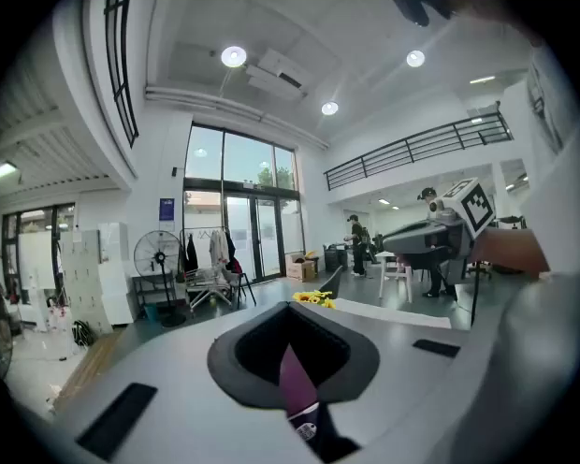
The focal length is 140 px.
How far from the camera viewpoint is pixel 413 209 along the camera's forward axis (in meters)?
4.672

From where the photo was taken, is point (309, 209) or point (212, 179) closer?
point (212, 179)

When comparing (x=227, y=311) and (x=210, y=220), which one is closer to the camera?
(x=227, y=311)

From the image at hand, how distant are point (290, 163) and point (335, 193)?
1.984m

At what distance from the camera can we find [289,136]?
440.7 cm

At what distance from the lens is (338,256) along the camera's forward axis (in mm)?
3993

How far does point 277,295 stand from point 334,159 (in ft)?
16.598

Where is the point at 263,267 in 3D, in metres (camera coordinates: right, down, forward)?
(-0.739, 0.975, 3.809)

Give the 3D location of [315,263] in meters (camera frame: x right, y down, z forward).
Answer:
(0.744, 0.906, 3.993)

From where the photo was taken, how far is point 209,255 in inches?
111.02

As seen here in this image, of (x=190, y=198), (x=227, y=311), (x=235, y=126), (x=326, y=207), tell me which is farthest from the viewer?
(x=326, y=207)

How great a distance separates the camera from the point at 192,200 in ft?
9.097

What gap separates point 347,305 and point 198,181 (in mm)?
3624

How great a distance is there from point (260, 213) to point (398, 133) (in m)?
4.798

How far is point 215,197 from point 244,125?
2.338 metres

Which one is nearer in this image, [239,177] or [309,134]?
[239,177]

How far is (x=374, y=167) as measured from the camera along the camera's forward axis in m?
3.842

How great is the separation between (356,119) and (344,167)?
1.881 m

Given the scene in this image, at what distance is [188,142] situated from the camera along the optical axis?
2702 millimetres

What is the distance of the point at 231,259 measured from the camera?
9.126ft

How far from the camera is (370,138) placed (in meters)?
3.814

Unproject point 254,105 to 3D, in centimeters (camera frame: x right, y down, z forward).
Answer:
(-105.2, -391.0, 341.9)

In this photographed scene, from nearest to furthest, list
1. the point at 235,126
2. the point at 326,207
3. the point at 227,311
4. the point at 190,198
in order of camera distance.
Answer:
the point at 227,311, the point at 190,198, the point at 235,126, the point at 326,207
